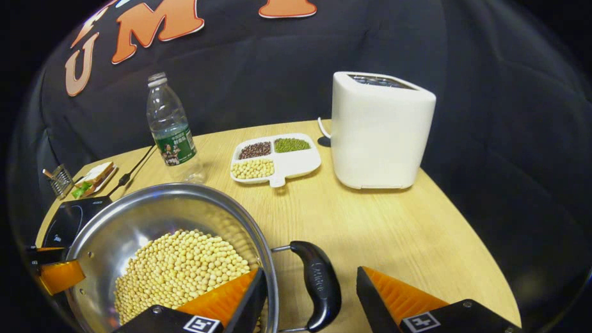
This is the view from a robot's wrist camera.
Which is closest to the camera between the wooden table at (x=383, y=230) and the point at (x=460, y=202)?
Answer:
The wooden table at (x=383, y=230)
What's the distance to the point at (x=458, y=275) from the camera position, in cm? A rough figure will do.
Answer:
Approximately 13 cm
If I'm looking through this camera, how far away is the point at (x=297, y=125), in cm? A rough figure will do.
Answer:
Approximately 52 cm
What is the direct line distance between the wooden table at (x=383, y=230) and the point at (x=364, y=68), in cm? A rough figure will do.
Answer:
Approximately 53 cm
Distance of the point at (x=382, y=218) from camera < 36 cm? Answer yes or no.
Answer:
Yes
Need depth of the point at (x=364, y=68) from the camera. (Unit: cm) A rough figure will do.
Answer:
Approximately 53 cm
